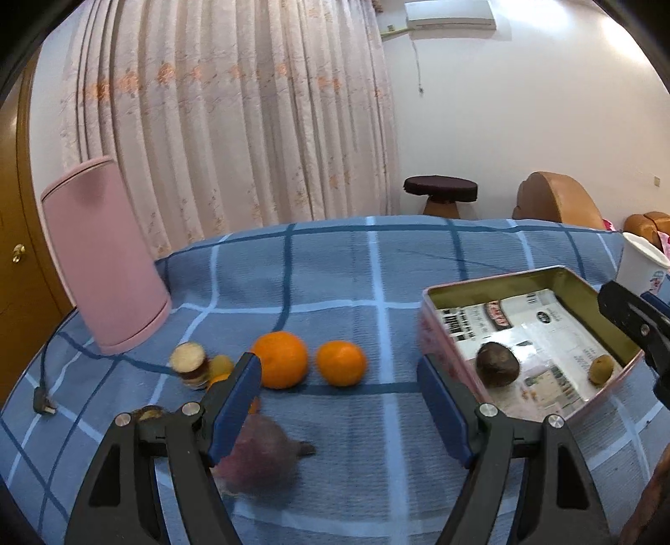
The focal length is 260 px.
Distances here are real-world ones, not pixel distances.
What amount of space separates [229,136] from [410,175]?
6.313 feet

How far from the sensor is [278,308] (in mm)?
284

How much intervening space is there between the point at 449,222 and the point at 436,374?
26.8 cm

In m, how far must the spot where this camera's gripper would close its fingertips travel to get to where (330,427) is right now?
0.065

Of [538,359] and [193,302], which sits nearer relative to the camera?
[538,359]

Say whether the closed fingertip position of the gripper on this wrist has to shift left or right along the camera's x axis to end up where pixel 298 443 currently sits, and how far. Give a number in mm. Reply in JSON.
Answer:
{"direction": "left", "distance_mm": 24}

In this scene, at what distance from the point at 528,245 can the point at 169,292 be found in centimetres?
52.2

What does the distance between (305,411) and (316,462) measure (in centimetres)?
4.2

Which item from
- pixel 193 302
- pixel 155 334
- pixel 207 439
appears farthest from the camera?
pixel 193 302

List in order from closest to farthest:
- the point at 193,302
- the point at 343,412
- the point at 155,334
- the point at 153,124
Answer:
1. the point at 343,412
2. the point at 155,334
3. the point at 193,302
4. the point at 153,124

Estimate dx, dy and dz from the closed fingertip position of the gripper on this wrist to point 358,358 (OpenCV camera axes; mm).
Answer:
(15, 15, 50)

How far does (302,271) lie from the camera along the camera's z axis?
11.95 inches

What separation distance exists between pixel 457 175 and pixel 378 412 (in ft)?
8.301

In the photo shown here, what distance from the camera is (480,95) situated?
5.050ft

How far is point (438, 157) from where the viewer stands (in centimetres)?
210.6

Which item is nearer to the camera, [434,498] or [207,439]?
[207,439]

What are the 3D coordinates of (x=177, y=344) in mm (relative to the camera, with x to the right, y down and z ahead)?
(-174, 60, 237)

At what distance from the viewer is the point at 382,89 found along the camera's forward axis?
1.755 meters

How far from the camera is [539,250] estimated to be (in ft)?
0.881

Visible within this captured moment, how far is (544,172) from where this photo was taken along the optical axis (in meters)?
0.997

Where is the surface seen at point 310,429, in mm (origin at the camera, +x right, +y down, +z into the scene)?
(-19, 96, 156)

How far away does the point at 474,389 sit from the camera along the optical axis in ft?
0.401

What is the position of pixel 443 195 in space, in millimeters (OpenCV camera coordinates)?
(812, -711, 1772)

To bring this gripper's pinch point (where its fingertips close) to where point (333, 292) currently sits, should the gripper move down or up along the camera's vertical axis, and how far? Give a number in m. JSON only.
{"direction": "up", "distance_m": 0.030}

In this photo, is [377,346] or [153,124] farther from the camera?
[153,124]

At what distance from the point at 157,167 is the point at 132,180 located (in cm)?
11.9

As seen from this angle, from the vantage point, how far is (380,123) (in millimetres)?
1875
